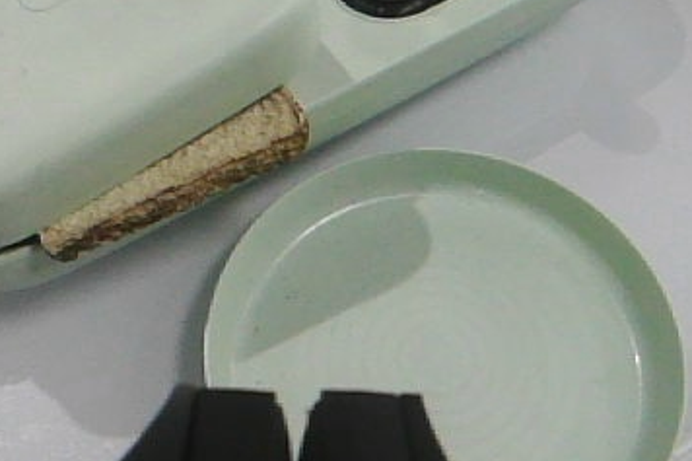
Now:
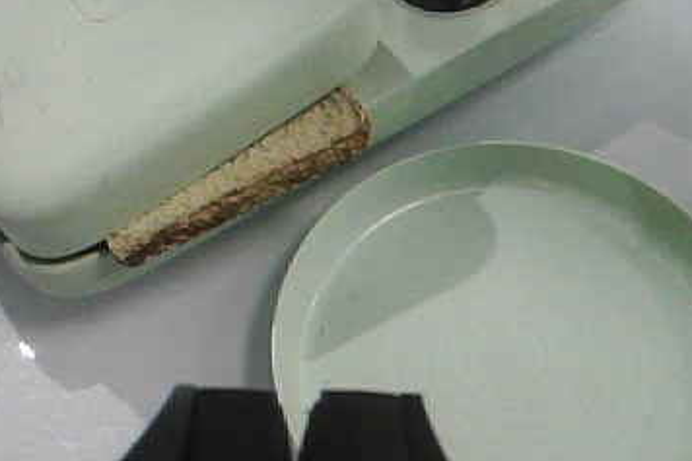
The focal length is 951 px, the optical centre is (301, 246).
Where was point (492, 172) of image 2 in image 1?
[429, 177]
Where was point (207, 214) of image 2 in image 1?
[142, 211]
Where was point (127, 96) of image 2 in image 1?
[64, 88]
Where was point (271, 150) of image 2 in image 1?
[209, 149]
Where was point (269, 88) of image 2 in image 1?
[208, 86]
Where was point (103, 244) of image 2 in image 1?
[35, 238]
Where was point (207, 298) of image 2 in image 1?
[141, 295]
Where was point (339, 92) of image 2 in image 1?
[279, 93]
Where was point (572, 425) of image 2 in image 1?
[498, 428]
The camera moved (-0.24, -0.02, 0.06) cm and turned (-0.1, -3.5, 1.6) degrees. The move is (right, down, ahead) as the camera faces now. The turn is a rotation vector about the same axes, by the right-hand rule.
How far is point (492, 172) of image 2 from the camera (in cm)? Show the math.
In image 1: (429, 177)
Lens distortion: small
With the camera's turn undone = (429, 177) rotated by (0.1, 3.5, -1.6) degrees = (487, 170)
Parallax in x = 487 - 492 = -5 px, too small to triangulate
Depth by eye ~ 41.4 cm
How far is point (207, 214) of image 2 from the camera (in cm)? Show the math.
In image 1: (142, 211)
Lens distortion: small
With the camera's turn undone = (142, 211) rotated by (0.1, 3.5, -1.6) degrees = (200, 213)
Parallax in x = 200 - 207 = -7 px, too small to triangulate
Depth by eye ~ 34.7 cm
